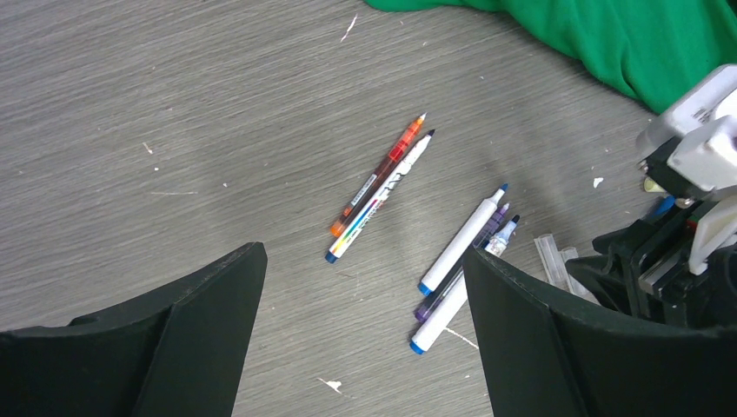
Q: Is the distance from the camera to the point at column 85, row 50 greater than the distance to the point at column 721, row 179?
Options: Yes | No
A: Yes
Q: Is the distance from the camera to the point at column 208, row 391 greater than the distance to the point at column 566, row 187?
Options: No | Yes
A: No
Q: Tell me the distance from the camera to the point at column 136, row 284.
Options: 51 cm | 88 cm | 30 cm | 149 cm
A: 30 cm
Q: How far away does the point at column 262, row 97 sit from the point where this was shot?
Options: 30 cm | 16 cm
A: 30 cm
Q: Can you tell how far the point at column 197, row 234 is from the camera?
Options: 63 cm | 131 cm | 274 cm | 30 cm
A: 30 cm
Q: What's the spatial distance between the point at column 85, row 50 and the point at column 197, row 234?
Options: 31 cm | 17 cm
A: 17 cm
